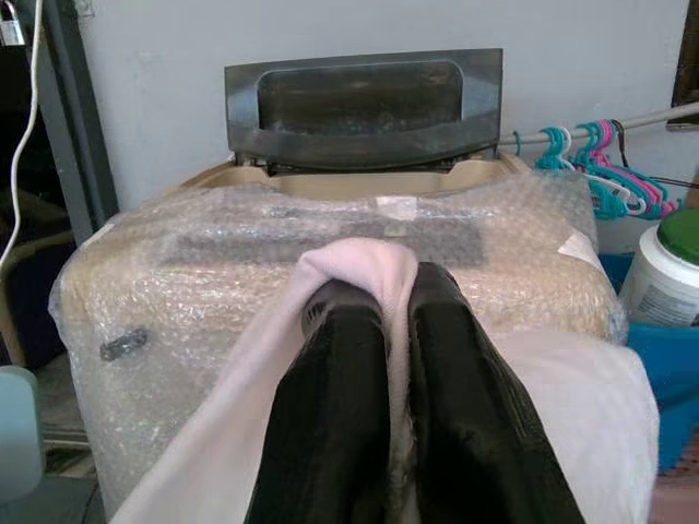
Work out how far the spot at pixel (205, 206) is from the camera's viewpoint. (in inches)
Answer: That's 18.0 inches.
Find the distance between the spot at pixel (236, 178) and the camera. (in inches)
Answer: About 28.8 inches.
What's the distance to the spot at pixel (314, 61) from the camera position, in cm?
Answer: I'd estimate 69.6 centimetres.
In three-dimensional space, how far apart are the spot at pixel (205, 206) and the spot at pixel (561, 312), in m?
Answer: 0.347 metres or so.
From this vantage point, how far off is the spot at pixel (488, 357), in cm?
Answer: About 6.4 centimetres.
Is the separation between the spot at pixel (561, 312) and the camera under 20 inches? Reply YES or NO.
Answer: YES
